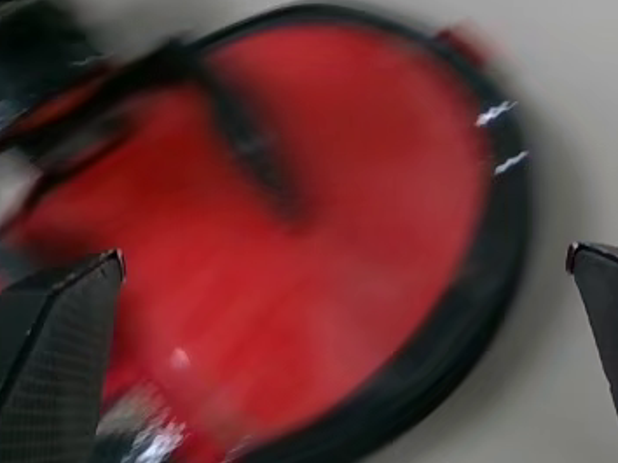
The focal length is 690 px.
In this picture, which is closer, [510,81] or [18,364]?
[18,364]

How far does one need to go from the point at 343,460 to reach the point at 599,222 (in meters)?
0.112

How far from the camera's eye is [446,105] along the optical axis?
23.9 cm

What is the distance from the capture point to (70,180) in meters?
0.249

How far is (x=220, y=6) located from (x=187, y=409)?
177 mm

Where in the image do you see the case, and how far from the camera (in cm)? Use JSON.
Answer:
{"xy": [299, 228], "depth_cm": 23.1}

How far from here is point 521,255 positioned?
0.215m

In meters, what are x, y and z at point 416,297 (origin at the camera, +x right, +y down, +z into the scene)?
(0.032, 0.020, 0.212)

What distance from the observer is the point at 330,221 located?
0.230 metres

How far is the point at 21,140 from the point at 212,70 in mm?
70

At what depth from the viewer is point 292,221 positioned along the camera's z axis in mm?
233

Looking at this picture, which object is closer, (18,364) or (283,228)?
(18,364)

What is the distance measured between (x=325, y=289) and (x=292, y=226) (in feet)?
0.084

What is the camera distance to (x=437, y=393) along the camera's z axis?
0.203 metres

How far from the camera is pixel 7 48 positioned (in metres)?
0.201

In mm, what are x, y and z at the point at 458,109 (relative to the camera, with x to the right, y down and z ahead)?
(51, -42, 237)

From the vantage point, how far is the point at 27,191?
9.98 inches

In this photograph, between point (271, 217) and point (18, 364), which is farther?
point (271, 217)
